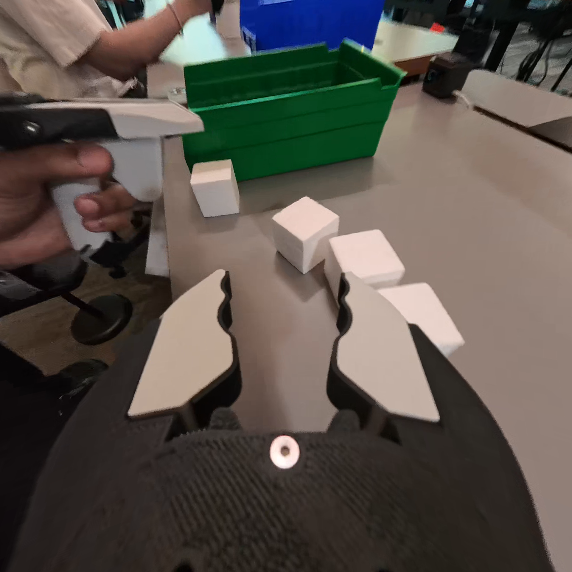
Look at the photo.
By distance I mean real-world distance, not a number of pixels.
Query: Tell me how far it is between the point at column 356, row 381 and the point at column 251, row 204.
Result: 12 in.
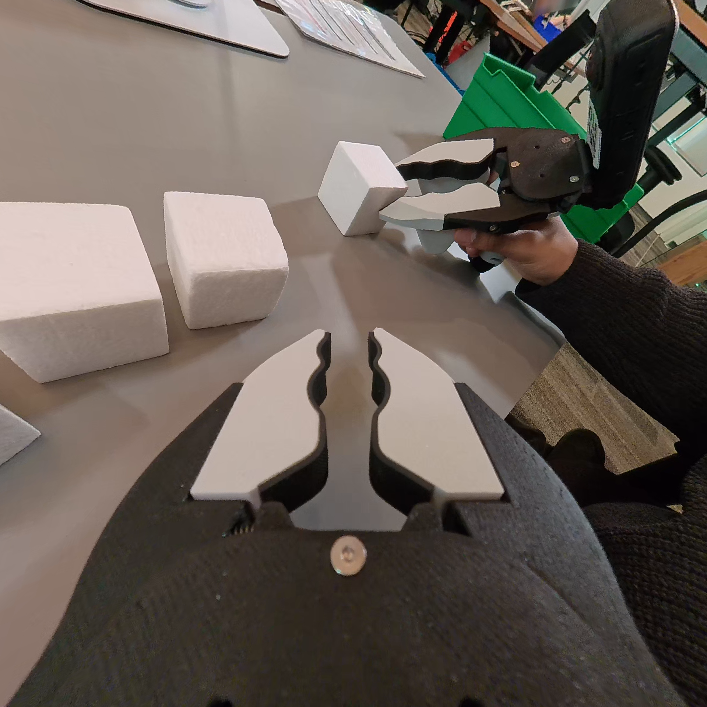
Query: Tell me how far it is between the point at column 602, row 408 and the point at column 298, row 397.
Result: 88 in.
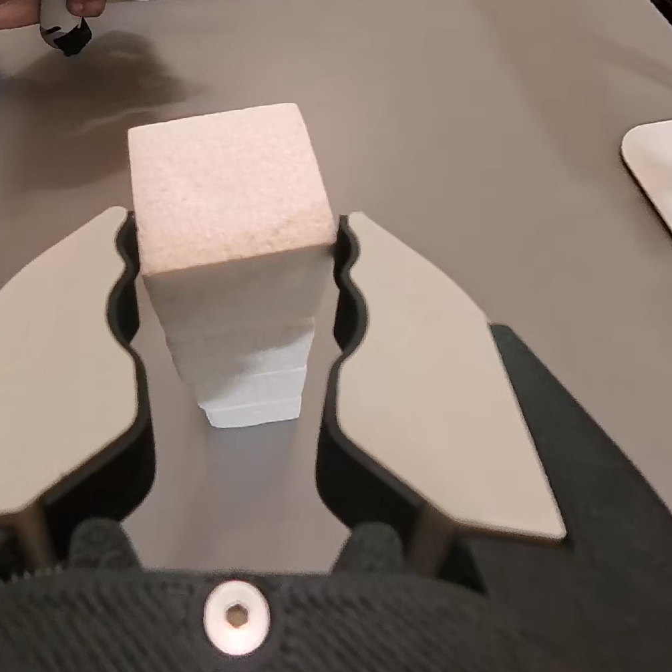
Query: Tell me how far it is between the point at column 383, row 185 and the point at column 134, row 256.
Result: 11 in.
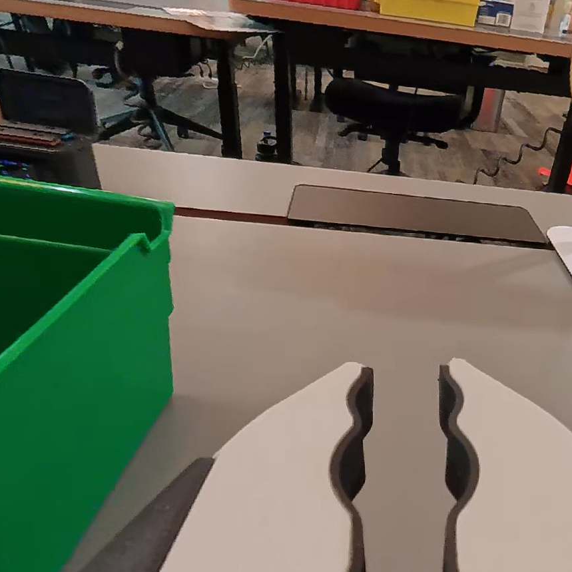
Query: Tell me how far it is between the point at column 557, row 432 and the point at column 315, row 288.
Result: 13 in.
